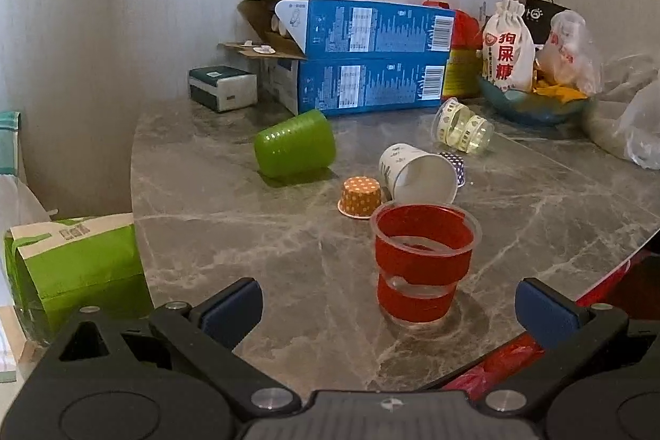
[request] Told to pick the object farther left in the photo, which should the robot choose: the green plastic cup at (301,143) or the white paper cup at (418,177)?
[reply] The green plastic cup.
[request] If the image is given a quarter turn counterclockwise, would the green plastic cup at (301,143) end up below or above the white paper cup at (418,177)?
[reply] Below.
